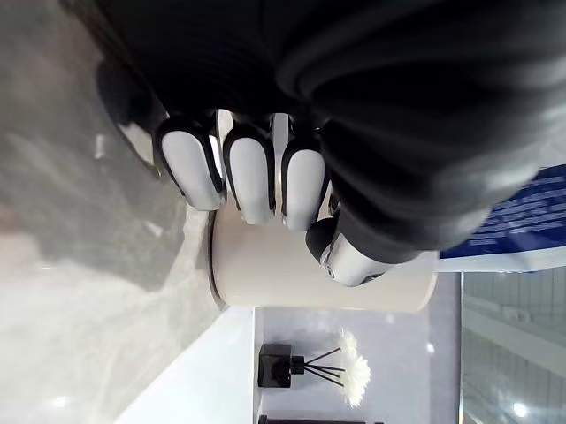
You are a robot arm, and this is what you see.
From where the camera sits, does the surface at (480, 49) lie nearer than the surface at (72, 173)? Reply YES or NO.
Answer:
YES.
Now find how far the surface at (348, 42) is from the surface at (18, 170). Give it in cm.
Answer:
The surface at (18, 170) and the surface at (348, 42) sit about 6.8cm from each other.
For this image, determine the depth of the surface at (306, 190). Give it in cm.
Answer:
The range from the camera to the surface at (306, 190) is 10.0cm.
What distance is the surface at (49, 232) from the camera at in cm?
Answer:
The depth of the surface at (49, 232) is 6.0cm.
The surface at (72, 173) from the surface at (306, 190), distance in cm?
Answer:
Straight-line distance, the surface at (72, 173) to the surface at (306, 190): 6.9cm.
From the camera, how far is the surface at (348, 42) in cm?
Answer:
In camera coordinates, the surface at (348, 42) has a depth of 4.5cm.
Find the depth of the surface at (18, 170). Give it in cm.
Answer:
From the viewpoint of this photo, the surface at (18, 170) is 5.3cm away.
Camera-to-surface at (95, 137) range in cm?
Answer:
From where the picture was taken, the surface at (95, 137) is about 7.1cm away.
